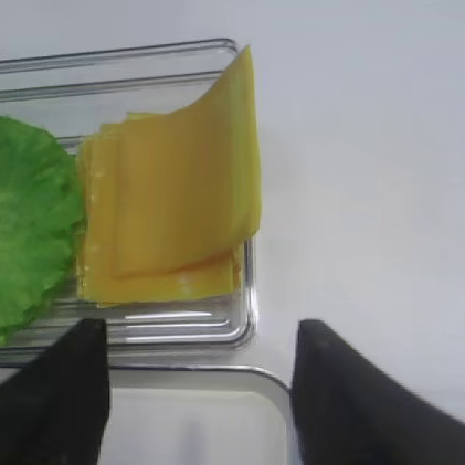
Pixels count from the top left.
Q: Are my fingertips within 300 millimetres of the cheese at pixel (167,211)?
A) Yes
B) No
A: A
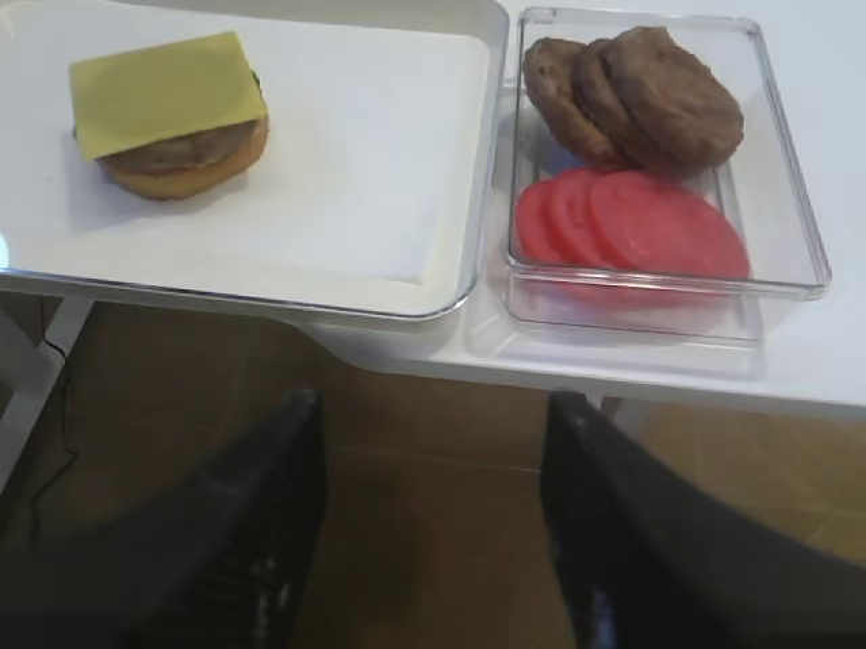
Q: Are my fingertips within 200 millimetres of the cheese slice at pixel (163,92)?
A) Yes
B) No
A: B
